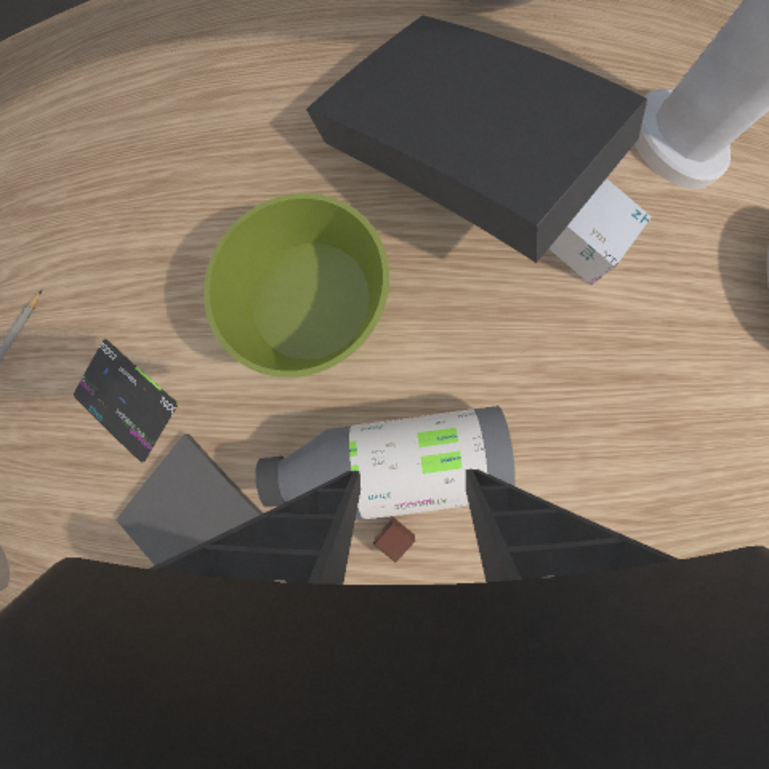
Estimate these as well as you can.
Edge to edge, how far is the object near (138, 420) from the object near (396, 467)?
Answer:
8 cm
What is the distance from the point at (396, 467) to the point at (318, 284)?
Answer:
13 cm
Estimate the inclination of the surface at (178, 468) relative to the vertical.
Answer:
90°
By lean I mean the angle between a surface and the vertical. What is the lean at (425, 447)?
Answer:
67°
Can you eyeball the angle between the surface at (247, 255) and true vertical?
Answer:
15°
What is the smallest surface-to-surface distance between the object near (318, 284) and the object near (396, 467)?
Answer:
3 cm
